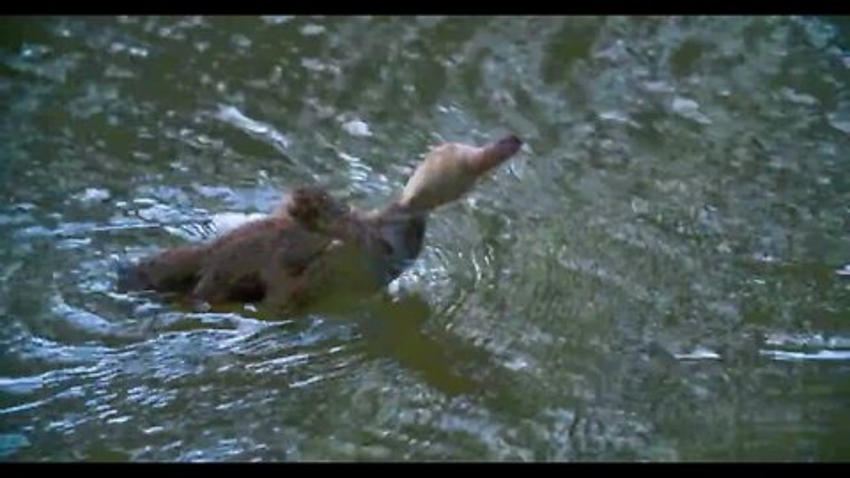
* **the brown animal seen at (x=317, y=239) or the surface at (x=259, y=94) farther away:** The surface at (x=259, y=94).
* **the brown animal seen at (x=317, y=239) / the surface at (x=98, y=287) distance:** 0.9 feet.
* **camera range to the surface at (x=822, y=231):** 8.5 feet.
